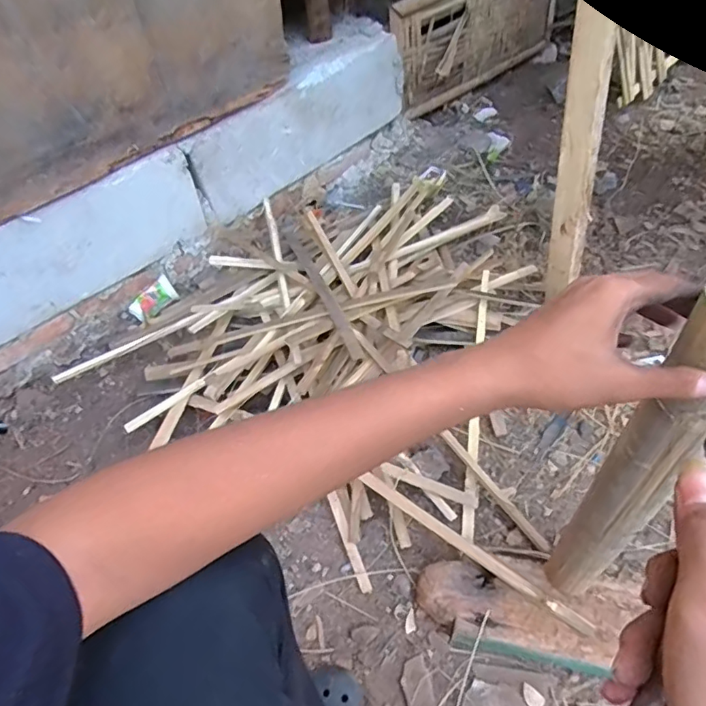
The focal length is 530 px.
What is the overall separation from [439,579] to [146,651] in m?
0.523

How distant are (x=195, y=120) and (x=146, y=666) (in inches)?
39.03

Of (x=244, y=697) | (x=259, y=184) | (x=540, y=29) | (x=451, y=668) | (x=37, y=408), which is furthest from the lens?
(x=540, y=29)

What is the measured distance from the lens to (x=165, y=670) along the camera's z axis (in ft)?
0.897

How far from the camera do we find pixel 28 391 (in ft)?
3.310

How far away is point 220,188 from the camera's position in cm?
112.9

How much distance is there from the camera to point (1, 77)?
76.4 cm

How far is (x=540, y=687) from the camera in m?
0.652

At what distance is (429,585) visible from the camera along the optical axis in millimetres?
715

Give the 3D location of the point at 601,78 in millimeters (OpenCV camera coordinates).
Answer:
(344, -380, 734)

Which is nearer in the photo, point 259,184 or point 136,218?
point 136,218

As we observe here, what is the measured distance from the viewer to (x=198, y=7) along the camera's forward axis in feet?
3.033

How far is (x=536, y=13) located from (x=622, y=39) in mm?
288

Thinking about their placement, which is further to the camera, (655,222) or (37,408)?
(655,222)

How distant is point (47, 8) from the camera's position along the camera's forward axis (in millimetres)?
761

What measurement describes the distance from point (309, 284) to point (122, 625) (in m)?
0.733

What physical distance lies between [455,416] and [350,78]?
3.784ft

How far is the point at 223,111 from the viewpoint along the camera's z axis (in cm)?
105.0

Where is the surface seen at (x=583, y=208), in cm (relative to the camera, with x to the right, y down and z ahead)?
(37.4, -23.5, 86.1)

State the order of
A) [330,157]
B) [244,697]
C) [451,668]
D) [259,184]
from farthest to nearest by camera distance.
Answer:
[330,157]
[259,184]
[451,668]
[244,697]

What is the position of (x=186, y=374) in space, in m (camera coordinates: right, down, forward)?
(-0.302, 0.040, 0.956)

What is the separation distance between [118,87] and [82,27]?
0.337 ft

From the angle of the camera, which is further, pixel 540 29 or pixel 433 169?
pixel 540 29
